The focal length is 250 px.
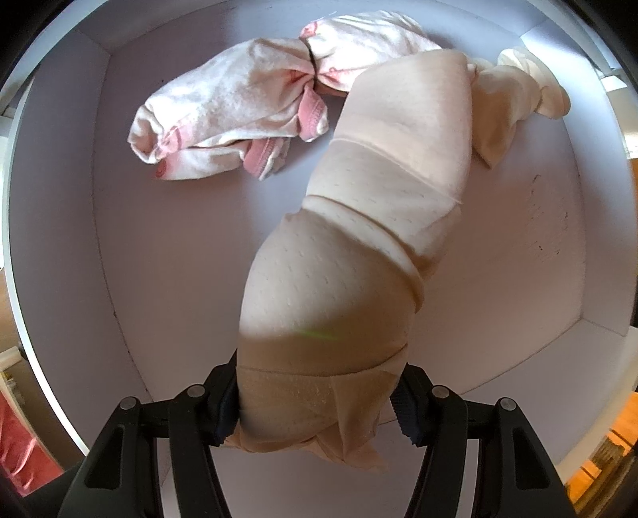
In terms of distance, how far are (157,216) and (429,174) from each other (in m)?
0.212

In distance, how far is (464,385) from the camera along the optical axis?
0.222m

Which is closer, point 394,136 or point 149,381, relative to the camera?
point 394,136

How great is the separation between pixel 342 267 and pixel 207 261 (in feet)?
0.501

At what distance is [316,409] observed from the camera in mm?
72

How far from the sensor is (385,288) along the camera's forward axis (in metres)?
0.074

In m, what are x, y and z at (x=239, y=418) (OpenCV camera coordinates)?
(-0.031, 0.057, 0.080)

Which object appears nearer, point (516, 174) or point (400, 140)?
point (400, 140)

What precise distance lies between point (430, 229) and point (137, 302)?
0.243 m

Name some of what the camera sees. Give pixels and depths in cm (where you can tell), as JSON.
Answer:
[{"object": "white box", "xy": [67, 222]}, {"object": "beige rolled garment", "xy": [359, 247], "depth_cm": 7.5}]

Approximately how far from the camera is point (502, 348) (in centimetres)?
22.0

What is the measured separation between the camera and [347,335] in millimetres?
73

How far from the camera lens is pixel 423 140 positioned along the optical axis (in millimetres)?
73

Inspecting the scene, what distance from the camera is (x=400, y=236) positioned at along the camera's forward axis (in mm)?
77

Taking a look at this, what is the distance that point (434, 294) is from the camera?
0.676 feet

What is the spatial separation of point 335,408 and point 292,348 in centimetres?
2.6

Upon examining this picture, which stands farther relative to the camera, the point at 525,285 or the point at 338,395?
the point at 525,285

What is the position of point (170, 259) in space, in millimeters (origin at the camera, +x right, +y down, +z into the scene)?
(-129, -12, 187)
